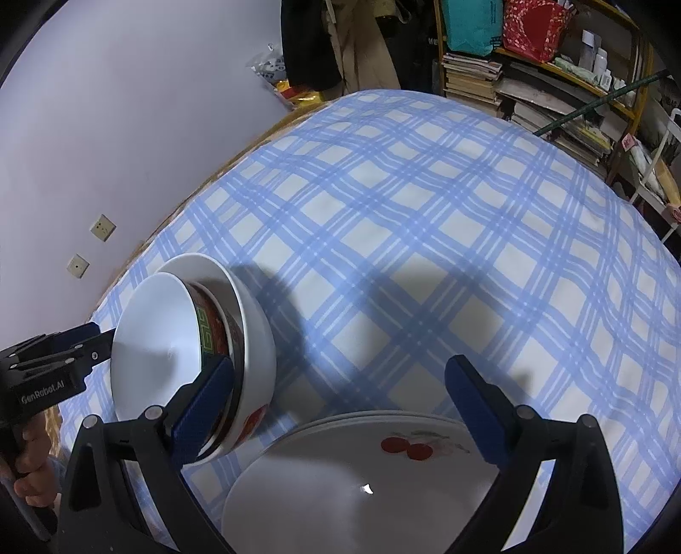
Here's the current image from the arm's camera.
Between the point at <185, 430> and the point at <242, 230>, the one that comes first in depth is the point at <185, 430>.
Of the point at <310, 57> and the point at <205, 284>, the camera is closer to the point at <205, 284>.
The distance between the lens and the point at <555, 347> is 0.127 meters.
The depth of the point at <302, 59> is 0.646 meters.
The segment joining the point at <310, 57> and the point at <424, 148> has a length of 0.759 meters.
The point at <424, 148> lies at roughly 0.240 meters from the camera.
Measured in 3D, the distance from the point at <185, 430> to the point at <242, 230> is 0.202 meters.
